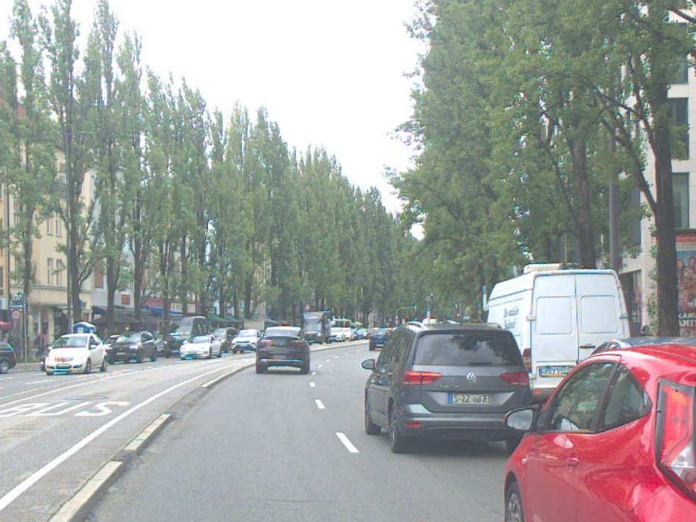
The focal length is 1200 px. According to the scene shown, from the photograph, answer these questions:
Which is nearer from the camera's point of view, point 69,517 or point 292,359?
point 69,517

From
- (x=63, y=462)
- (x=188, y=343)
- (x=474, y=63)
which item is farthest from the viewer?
(x=188, y=343)

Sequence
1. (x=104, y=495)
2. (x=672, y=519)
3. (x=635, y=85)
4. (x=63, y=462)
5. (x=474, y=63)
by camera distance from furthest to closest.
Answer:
(x=474, y=63), (x=635, y=85), (x=63, y=462), (x=104, y=495), (x=672, y=519)

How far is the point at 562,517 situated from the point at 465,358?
26.4ft

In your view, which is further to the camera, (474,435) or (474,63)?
(474,63)

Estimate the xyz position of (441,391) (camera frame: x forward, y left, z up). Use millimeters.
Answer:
(14802, -1130, -1531)

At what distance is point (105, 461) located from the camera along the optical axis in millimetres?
12636

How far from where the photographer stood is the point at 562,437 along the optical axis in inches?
281

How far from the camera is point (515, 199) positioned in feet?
121

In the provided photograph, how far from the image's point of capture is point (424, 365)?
49.0 ft

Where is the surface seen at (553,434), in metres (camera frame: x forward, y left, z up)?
(7.28, -1.23, -0.99)

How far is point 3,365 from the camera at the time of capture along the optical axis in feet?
175

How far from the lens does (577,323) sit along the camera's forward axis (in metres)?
21.0

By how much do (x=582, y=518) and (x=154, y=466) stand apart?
24.6ft

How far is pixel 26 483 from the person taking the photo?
1069 cm

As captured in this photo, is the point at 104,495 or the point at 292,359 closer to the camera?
the point at 104,495

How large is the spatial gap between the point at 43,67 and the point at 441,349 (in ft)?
202

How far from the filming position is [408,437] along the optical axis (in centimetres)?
1509

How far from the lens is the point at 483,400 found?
14.9 m

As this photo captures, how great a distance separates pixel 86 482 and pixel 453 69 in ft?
124

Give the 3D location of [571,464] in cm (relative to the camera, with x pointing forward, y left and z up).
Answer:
(673, -123, -107)

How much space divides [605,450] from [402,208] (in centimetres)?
5667

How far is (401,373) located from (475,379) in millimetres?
923
